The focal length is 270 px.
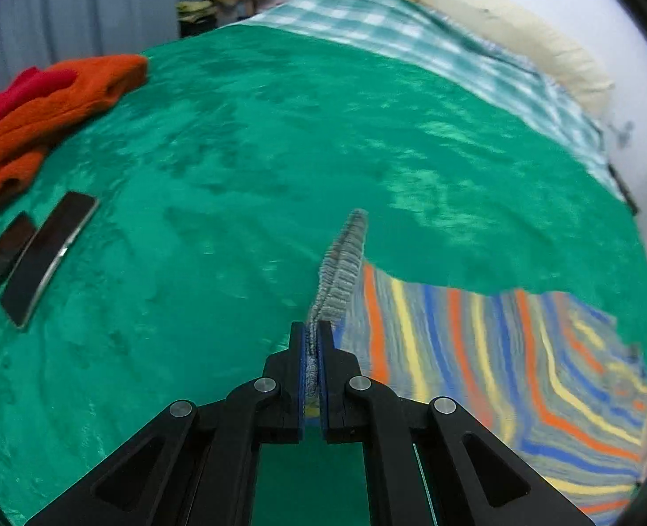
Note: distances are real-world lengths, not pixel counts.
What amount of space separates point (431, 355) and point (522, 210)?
249mm

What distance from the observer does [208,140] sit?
256 mm

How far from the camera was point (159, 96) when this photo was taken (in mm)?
322

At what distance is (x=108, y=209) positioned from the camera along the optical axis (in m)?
0.19

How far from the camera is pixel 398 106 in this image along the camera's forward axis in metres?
0.38

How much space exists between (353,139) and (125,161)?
26.1cm

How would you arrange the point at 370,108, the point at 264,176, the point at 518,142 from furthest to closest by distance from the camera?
the point at 518,142
the point at 370,108
the point at 264,176

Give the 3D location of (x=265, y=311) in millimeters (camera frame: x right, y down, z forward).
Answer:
(-36, 30, 164)

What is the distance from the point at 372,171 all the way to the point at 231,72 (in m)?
0.36

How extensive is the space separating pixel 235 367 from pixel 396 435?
112 mm

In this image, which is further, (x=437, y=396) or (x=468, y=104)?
(x=468, y=104)

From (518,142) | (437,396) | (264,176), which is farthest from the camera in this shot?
(518,142)

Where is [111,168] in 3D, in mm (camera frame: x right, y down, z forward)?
(-231, -104, 219)

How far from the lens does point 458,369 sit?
15.9cm

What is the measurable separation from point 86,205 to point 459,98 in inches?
28.67

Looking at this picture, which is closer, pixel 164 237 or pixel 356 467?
pixel 356 467

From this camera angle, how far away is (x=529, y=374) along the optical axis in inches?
6.30

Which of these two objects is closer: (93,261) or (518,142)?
(93,261)

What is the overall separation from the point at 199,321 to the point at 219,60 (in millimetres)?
576

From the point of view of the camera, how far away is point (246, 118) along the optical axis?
289 millimetres

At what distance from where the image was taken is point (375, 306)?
0.566 feet

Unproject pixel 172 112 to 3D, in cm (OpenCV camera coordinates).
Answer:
(-20.5, -20.8, 29.2)

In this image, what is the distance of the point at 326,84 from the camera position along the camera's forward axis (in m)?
0.39
